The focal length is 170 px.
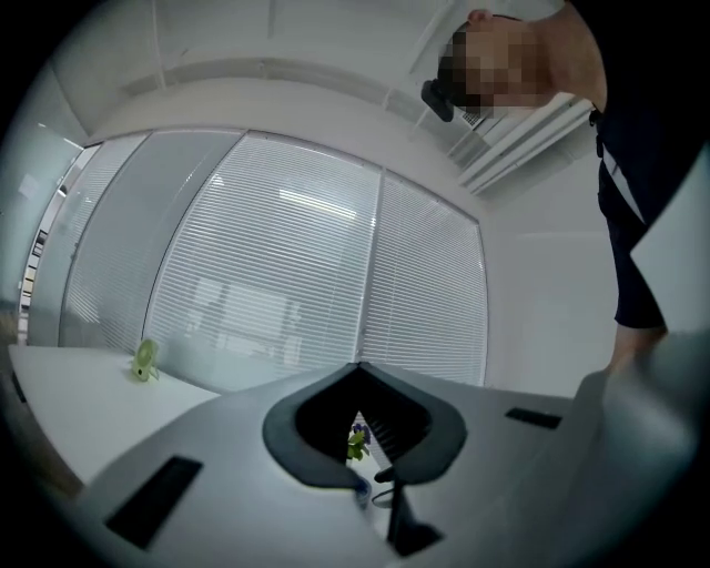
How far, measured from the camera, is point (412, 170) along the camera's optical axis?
1189 millimetres

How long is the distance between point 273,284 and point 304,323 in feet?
0.743

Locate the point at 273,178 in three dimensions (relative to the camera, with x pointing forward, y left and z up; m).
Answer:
(0.807, 0.472, 0.604)

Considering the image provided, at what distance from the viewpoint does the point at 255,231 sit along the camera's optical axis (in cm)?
72.8

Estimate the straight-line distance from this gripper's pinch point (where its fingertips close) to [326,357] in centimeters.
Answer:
69.4

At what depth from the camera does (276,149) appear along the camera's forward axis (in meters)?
0.850

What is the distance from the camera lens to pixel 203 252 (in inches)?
24.54

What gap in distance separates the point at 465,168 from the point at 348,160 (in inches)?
50.95

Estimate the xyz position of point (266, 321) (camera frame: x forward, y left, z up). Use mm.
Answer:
(675, 391, -166)

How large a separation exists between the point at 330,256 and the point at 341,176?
0.560 m

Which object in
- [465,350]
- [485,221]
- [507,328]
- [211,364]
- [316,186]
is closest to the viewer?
[211,364]

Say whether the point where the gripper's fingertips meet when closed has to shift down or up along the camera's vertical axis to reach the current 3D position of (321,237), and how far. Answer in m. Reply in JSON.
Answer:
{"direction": "up", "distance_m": 0.288}

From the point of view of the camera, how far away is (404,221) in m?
1.043

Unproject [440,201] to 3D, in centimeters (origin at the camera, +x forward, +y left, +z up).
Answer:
(122.2, -70.6, 68.4)

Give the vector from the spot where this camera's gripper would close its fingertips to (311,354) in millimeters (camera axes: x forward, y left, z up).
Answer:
(597, 210, -267)

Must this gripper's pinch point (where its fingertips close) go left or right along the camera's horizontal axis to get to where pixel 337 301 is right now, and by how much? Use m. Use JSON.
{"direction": "left", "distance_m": 0.096}

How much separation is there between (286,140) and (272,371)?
1.386 metres

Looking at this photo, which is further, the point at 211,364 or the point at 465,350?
the point at 465,350

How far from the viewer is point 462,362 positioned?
0.979 meters

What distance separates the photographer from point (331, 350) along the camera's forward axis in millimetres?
739

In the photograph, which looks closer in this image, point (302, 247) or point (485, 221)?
point (302, 247)

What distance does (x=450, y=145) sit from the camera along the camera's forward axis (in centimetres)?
150.3

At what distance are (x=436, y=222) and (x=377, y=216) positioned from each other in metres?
0.511

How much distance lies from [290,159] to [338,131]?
522 mm

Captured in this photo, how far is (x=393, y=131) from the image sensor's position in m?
1.259

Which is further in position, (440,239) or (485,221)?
(485,221)

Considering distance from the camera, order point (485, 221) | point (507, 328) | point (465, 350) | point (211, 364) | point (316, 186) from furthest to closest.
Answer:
point (485, 221)
point (507, 328)
point (465, 350)
point (316, 186)
point (211, 364)
